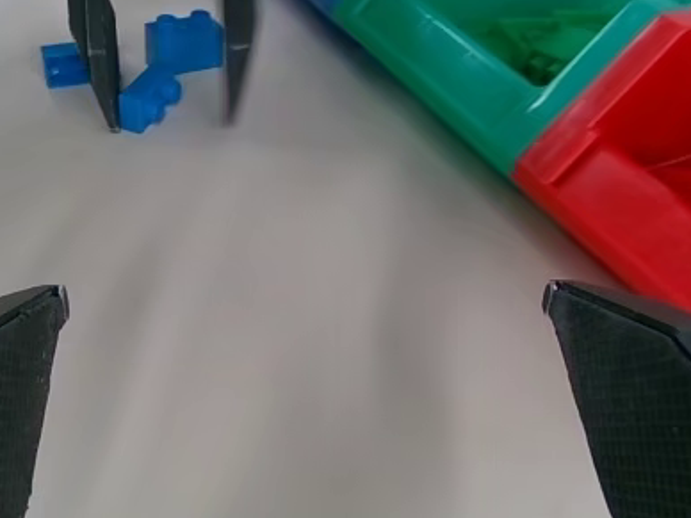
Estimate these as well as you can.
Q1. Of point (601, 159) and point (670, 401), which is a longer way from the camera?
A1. point (601, 159)

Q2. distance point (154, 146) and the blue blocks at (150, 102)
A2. 1.8 centimetres

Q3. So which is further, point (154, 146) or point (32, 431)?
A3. point (154, 146)

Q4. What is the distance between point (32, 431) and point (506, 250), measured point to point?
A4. 18.8 centimetres

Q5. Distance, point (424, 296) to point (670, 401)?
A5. 14.9 centimetres

